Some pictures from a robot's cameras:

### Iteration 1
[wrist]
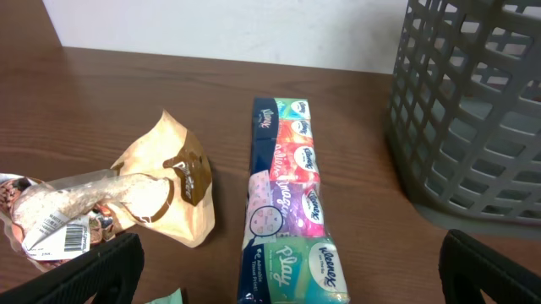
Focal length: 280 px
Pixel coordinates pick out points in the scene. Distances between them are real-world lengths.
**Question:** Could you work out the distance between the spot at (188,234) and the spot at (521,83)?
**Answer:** approximately 27.2 centimetres


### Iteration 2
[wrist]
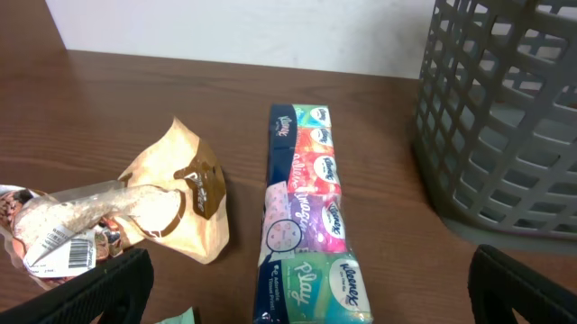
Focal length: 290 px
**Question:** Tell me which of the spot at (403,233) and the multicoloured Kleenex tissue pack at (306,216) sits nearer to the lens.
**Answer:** the multicoloured Kleenex tissue pack at (306,216)

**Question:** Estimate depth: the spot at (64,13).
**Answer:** approximately 57.6 centimetres

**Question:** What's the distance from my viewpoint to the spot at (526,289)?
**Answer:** approximately 6.6 centimetres


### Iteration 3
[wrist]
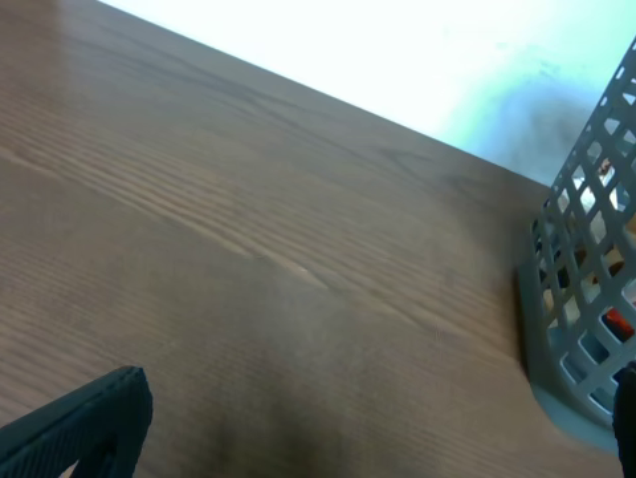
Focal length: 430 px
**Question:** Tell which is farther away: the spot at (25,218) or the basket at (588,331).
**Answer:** the spot at (25,218)

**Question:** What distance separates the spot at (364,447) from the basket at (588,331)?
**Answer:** approximately 15.4 centimetres

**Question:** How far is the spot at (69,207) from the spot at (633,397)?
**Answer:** approximately 34.5 centimetres


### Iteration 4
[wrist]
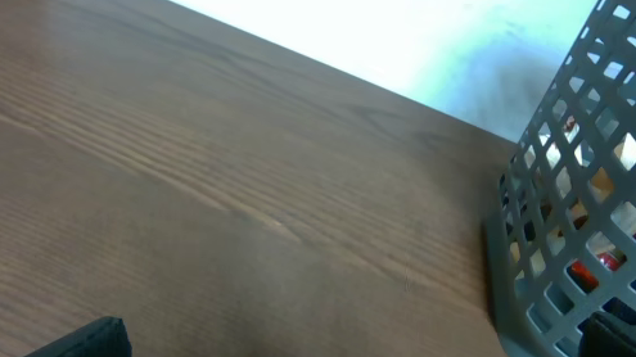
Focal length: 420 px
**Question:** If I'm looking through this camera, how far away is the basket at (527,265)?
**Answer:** approximately 29.1 centimetres

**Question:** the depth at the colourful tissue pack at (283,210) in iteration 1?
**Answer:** approximately 21.8 centimetres

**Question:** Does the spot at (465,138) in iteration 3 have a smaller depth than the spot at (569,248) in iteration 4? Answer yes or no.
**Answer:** no

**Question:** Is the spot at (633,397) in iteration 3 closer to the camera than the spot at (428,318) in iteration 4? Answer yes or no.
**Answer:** yes

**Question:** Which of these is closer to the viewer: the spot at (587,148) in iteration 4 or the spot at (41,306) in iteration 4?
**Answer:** the spot at (41,306) in iteration 4

